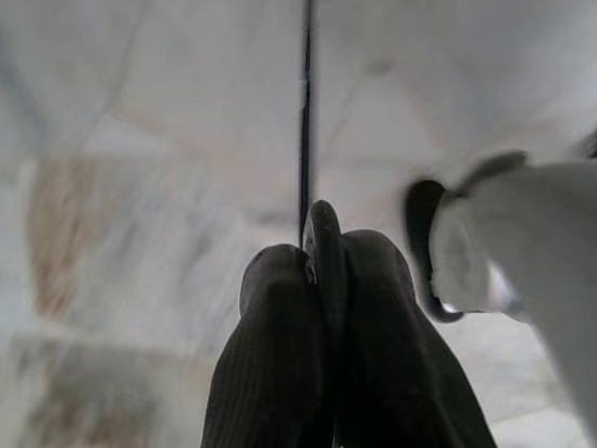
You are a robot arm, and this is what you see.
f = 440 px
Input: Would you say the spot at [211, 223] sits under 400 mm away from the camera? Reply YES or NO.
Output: NO
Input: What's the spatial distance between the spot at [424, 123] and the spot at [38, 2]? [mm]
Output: ~688 mm
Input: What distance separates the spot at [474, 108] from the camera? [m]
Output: ~0.570 m
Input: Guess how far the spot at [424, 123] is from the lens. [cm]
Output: ~58.2 cm
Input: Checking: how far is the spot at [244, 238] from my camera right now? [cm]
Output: ~65.8 cm
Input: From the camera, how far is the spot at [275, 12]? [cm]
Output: ~57.8 cm
